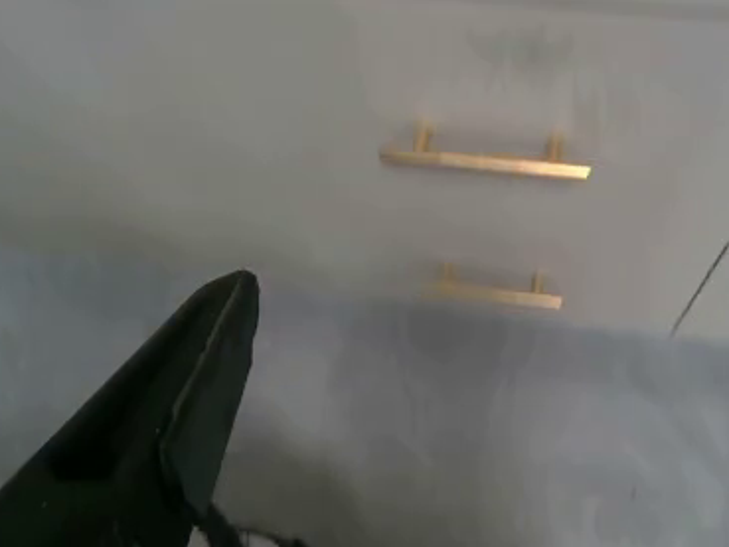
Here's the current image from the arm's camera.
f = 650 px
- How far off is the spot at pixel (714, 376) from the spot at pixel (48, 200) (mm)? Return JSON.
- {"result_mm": 777}
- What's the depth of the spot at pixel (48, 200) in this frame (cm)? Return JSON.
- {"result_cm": 78.6}
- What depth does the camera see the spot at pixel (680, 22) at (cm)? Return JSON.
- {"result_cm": 33.7}
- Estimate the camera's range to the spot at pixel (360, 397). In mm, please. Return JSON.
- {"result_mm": 763}
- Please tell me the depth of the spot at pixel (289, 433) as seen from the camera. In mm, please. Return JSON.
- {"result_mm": 764}
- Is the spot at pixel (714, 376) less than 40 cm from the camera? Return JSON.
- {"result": false}
